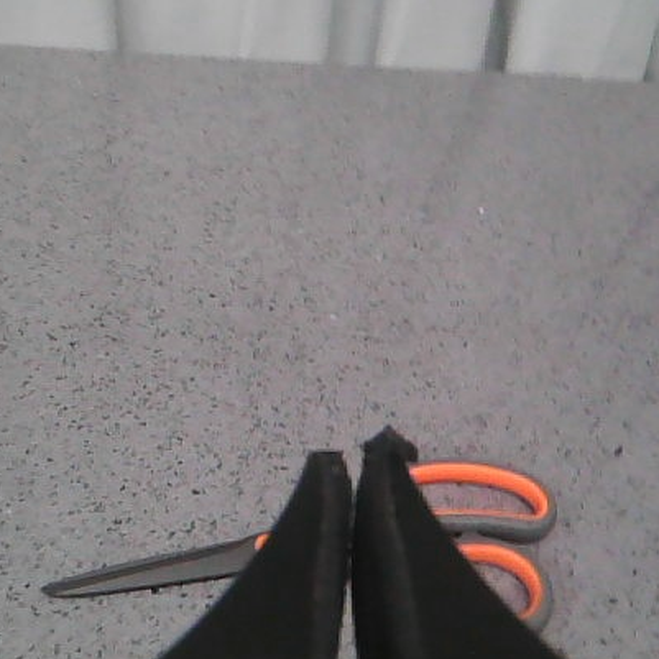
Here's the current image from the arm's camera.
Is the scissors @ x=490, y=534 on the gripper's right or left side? right
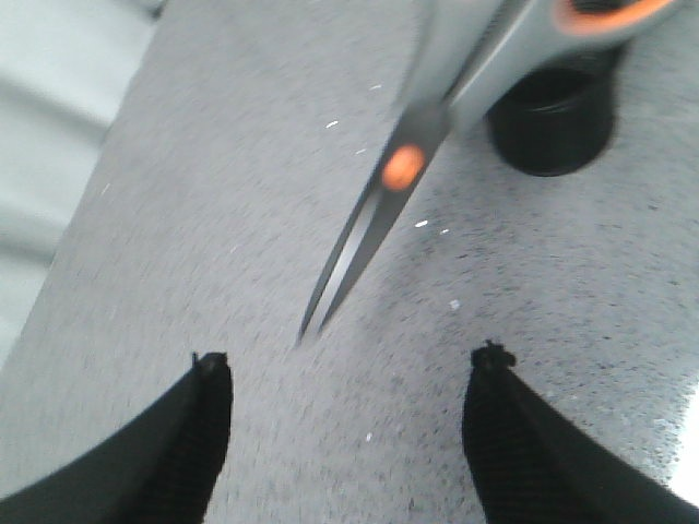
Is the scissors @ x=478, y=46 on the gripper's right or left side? right
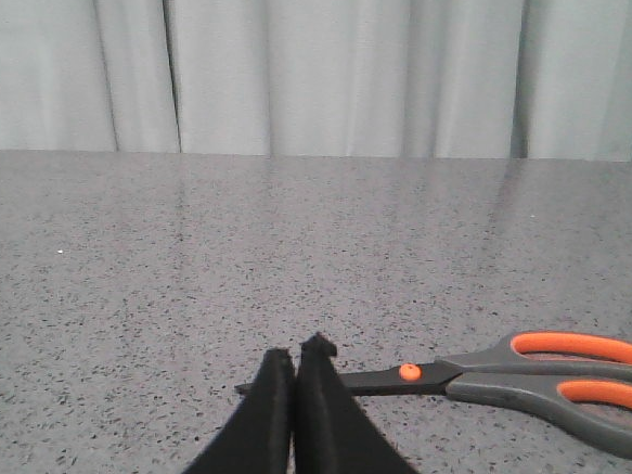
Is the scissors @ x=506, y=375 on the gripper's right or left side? right
